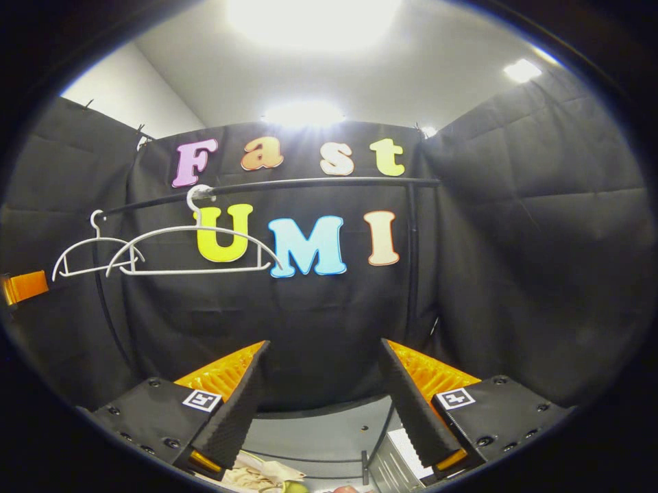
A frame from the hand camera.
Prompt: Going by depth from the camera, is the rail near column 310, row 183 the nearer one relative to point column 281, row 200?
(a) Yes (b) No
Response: a

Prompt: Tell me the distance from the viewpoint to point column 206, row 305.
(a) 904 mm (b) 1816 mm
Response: a

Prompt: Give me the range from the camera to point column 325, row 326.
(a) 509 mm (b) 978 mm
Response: b

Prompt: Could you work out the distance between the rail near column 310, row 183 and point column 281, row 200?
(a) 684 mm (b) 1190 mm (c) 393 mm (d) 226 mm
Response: a

